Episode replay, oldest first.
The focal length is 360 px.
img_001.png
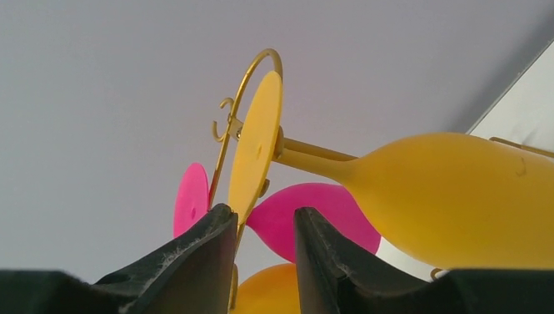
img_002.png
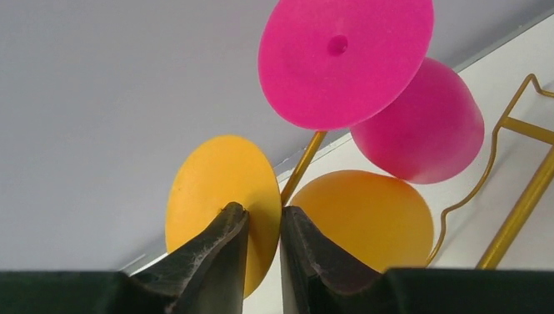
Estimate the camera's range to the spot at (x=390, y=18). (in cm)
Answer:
13.2
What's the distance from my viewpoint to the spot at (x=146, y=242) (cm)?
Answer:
78.0
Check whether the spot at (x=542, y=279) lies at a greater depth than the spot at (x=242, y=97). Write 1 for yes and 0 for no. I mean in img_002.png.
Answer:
0
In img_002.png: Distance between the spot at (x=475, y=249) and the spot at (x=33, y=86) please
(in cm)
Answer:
51.3
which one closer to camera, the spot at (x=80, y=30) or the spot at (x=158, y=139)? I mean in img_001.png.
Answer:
spot at (x=80, y=30)
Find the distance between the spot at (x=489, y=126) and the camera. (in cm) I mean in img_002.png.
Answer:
42.5
